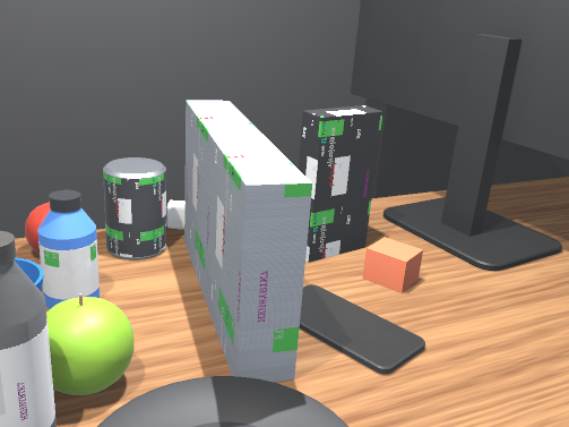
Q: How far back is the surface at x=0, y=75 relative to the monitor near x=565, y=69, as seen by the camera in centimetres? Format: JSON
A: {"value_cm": 25.4}
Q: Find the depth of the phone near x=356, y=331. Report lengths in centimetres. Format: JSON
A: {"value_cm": 61.1}
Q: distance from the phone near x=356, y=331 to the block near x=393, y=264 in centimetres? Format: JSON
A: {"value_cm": 12.5}
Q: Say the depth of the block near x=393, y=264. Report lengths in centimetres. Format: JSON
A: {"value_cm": 70.7}
